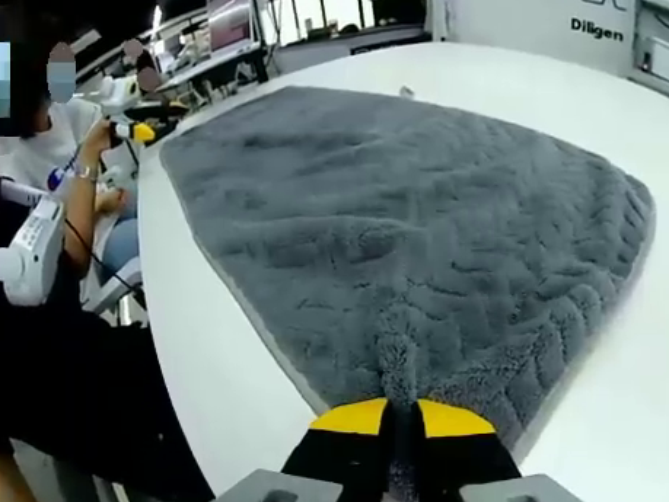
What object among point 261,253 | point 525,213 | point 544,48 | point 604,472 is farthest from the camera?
point 544,48

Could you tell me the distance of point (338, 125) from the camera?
35.0cm

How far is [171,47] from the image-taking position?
4657mm

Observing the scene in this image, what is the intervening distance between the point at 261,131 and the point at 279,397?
0.364 metres

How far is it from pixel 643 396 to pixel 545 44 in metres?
2.900

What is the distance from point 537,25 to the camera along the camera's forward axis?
5.376ft

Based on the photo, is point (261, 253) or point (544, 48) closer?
point (261, 253)

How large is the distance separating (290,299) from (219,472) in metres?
0.101

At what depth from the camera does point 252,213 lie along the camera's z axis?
9.70 inches

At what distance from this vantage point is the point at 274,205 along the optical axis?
0.801ft

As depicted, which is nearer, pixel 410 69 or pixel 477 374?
pixel 477 374

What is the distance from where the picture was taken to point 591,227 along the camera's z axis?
0.475 feet

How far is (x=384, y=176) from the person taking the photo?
23.7cm

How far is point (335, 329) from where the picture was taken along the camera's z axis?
0.147 m

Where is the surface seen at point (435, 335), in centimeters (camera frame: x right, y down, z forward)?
(4.4, 3.8, 12.9)

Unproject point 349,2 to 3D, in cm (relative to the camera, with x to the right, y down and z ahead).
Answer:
(-0.4, -394.4, 372.6)

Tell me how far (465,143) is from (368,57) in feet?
2.513

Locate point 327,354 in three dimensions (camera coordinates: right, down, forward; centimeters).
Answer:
(-0.4, 4.8, 13.9)

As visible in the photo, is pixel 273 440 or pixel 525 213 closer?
pixel 273 440

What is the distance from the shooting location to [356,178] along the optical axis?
245mm

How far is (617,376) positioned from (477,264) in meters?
0.097

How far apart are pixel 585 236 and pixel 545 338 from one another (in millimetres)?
84

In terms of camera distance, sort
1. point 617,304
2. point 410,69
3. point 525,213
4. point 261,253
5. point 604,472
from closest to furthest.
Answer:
1. point 604,472
2. point 617,304
3. point 525,213
4. point 261,253
5. point 410,69
